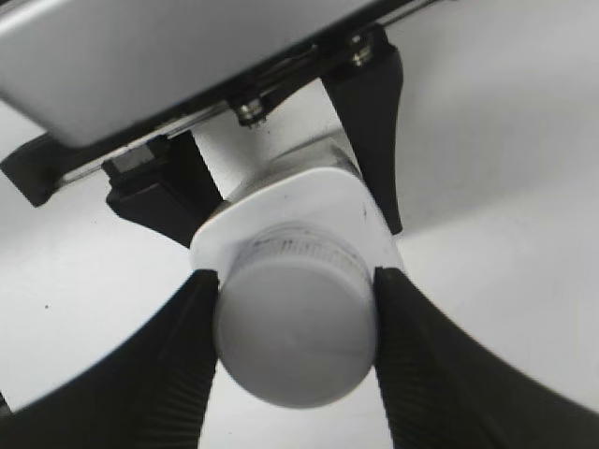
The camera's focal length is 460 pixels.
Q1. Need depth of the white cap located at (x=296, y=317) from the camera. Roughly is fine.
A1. 4 in

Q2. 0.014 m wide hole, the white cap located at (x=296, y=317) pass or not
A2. no

